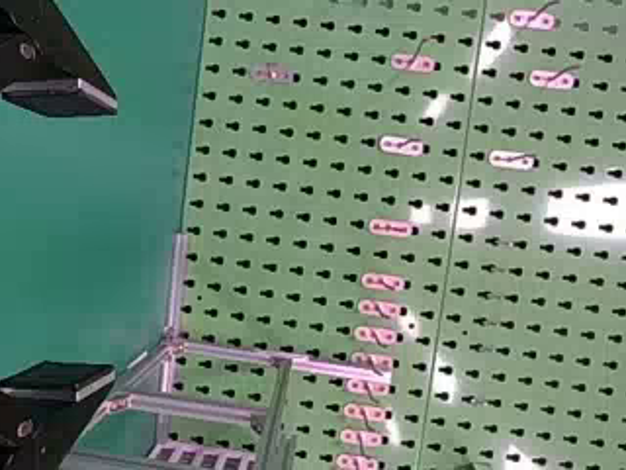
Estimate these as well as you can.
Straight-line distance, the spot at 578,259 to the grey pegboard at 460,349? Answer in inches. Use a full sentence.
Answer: I'd need a view that shows the grey pegboard, and this one doesn't.
distance camera the green pegboard at 312,200
Answer in inches. Tell me briefly.
Answer: 30.4 inches.
I'd like the distance from the camera to the spot at 435,390. Answer in inches. Tell me briefly.
Answer: Somewhere near 30.9 inches.
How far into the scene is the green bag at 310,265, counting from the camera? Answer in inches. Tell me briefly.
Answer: The camera can't see the green bag from here.
How far do you reckon the spot at 73,281 is from the spot at 36,218? Answer in inches. Tell me briefly.
Answer: Around 3.8 inches.
